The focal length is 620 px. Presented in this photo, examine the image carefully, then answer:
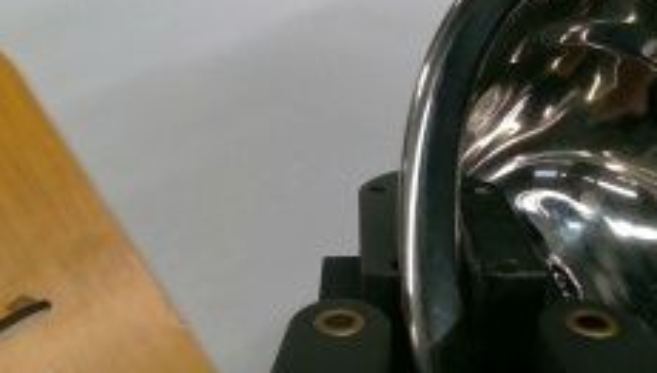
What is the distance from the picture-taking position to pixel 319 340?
7.2 centimetres

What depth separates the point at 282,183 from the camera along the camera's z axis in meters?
0.170

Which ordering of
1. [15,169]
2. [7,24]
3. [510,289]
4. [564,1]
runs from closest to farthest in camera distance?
[510,289]
[564,1]
[15,169]
[7,24]

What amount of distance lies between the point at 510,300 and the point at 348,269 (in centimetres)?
2.8

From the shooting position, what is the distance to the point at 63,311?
5.60 inches

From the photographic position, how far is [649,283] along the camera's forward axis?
0.158 meters

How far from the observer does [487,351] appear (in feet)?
0.253

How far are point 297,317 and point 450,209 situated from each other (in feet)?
0.079

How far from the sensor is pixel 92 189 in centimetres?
15.5

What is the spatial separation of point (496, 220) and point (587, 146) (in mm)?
89

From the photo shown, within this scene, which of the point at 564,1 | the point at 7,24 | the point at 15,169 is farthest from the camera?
the point at 7,24

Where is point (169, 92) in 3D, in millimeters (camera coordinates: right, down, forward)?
(-44, -26, 174)

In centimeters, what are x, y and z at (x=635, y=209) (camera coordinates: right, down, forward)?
(8.4, 0.6, 16.3)

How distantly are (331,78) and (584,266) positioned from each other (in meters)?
0.090

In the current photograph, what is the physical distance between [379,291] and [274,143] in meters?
0.097

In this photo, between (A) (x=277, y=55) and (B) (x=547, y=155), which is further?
(A) (x=277, y=55)

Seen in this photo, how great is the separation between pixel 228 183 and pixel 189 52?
4.2 cm

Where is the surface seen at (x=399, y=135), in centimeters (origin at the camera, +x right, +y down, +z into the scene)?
(2.1, -1.5, 18.3)

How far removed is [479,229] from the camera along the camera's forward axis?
8.6 cm

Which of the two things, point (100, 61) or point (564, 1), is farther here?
point (100, 61)

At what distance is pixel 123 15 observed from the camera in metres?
0.181

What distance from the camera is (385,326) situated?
7.4cm

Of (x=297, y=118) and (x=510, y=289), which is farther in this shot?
(x=297, y=118)
